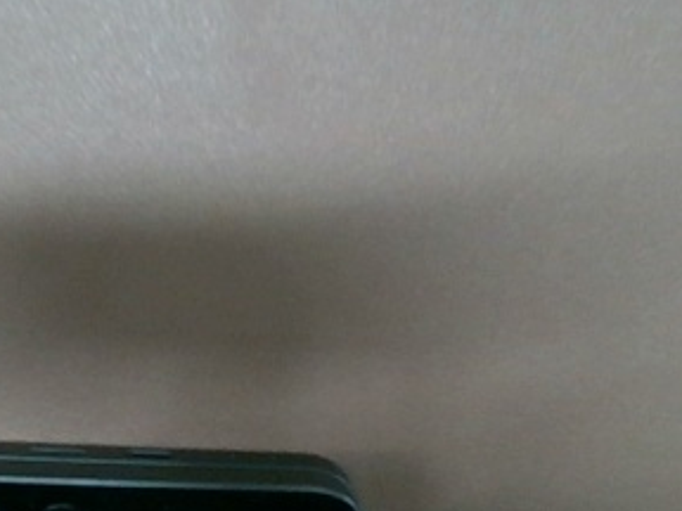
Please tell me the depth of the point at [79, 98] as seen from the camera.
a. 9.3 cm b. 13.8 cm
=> b
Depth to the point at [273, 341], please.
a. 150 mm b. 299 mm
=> a
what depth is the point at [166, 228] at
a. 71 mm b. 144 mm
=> b
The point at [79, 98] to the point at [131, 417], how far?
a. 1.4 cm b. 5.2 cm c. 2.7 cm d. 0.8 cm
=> b
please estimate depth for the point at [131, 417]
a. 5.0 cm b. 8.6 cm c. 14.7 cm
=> c
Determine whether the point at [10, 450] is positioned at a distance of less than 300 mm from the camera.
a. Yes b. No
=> a
